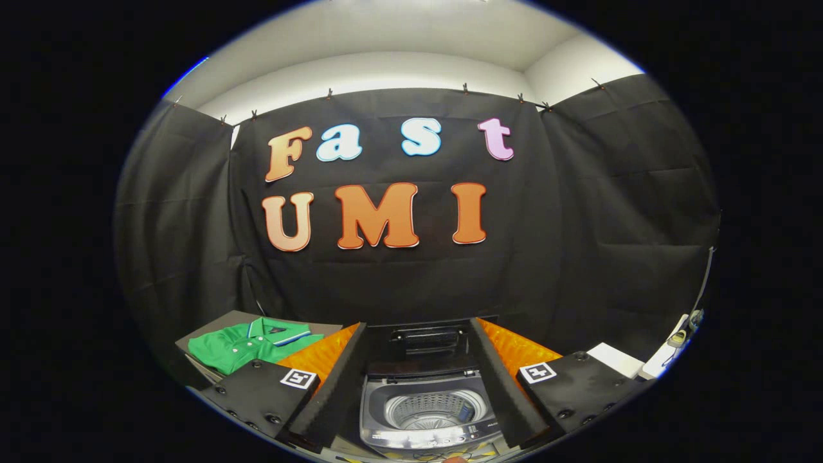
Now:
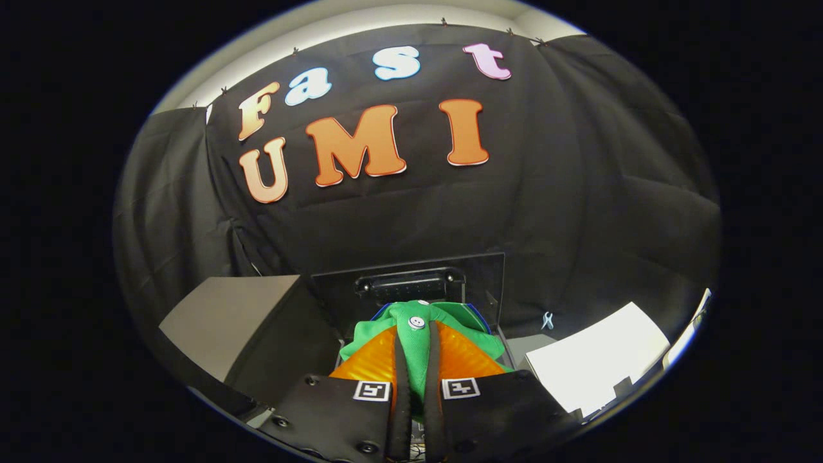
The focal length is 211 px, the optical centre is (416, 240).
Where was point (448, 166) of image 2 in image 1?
[452, 244]
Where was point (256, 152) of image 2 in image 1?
[281, 199]
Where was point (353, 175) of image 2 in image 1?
[373, 243]
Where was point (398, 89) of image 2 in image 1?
[419, 167]
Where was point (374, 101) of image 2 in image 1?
[398, 176]
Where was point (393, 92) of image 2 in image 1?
[415, 169]
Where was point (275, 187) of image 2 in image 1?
[296, 239]
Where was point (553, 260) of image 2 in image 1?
[535, 319]
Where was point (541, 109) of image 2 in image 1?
[534, 191]
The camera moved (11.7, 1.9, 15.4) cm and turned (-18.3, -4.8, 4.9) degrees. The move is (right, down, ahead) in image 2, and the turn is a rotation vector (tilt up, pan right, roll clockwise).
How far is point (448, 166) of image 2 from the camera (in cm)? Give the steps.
Same point in image 1: (452, 244)
Lens distortion: too large to triangulate
Depth by eye ≈ 77.4 cm
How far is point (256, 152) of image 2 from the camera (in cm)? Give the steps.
Same point in image 1: (281, 199)
Lens distortion: too large to triangulate
Depth by eye ≈ 71.1 cm
